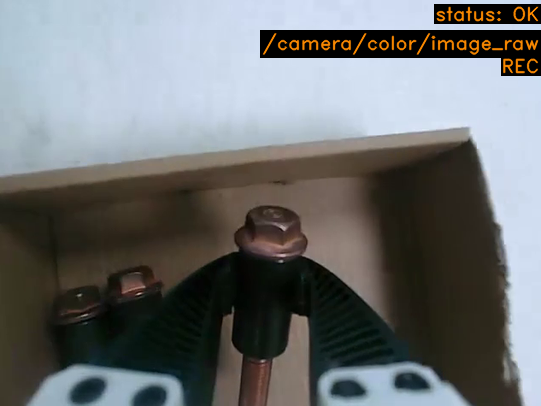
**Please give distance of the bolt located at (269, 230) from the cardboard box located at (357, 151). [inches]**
1.6 inches.

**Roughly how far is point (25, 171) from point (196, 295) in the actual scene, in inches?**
4.1 inches.

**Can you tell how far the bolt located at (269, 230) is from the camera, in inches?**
4.6 inches.

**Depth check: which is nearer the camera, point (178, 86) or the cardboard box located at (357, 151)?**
The cardboard box located at (357, 151).

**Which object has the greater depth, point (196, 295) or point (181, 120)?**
Point (181, 120).

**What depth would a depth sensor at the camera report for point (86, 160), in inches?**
6.5 inches.

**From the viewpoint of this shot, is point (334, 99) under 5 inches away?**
No.

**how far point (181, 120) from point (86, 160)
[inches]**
1.7 inches.

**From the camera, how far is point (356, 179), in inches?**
7.1 inches.

